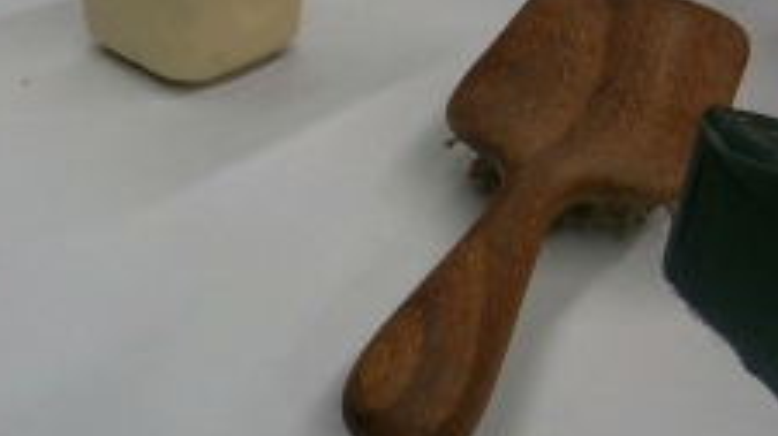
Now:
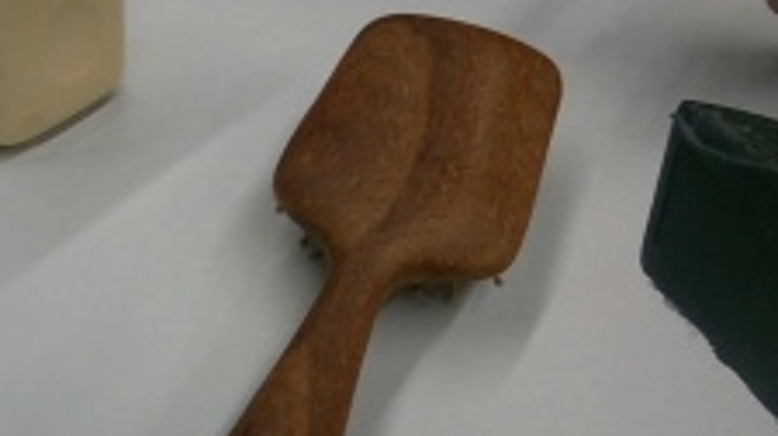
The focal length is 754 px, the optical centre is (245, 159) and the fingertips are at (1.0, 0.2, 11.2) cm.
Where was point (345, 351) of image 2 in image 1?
[520, 244]
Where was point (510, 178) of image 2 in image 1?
[693, 115]
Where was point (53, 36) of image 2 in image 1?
out of view
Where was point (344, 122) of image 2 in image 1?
[519, 60]
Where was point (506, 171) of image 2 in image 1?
[689, 108]
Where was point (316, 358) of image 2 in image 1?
[491, 245]
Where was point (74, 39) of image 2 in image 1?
out of view
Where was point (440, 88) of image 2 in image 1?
[619, 36]
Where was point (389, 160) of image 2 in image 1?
[566, 90]
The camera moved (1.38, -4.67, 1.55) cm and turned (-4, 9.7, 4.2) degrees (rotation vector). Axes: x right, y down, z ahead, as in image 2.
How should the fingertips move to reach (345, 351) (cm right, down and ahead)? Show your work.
In image 1: (520, 244)
Lens distortion: small
Without the rotation = (520, 244) rotated by (4, -9.7, -4.2) degrees = (385, 174)
Disparity in y = 174 - 351 = -177 px
Pixels from centre = 174 - 159 = 15 px
Depth = (focal length * move down - pixels from centre * move ahead) / disparity = (754 * (-4.67) - 15 * 1.55) / (-177) = (-3521.18 - 23.25) / (-177) = -3544.43 / (-177) = 20.0 cm
Right of the camera = (x - centre x) * depth / focal length = (345 - 245) * 20.0 / 754 = 2.7 cm
Down from the camera = (y - centre y) * depth / focal length = (351 - 159) * 20.0 / 754 = 5.1 cm
Offset = (right, down, depth) - fingertips = (2.7, 5.1, 20.0) - (1.0, 0.2, 11.2) = (1.7, 4.9, 8.8) cm
Between the fingers? no
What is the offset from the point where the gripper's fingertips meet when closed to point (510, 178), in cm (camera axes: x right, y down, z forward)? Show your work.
In image 1: (693, 115)
Lens distortion: small
Without the rotation = (693, 115) rotated by (4, -9.7, -4.2) degrees = (532, 41)
Disparity in y = 41 - 178 = -137 px
Pixels from centre = 41 - 159 = -118 px
Depth = (focal length * move down - pixels from centre * move ahead) / disparity = (754 * (-4.67) - (-118) * 1.55) / (-137) = (-3521.18 - (-182.9)) / (-137) = -3338.28 / (-137) = 24.4 cm
Right of the camera = (x - centre x) * depth / focal length = (510 - 245) * 24.4 / 754 = 8.6 cm
Down from the camera = (y - centre y) * depth / focal length = (178 - 159) * 24.4 / 754 = 0.6 cm
Offset = (right, down, depth) - fingertips = (8.6, 0.6, 24.4) - (1.0, 0.2, 11.2) = (7.6, 0.4, 13.2) cm
Between the fingers? no
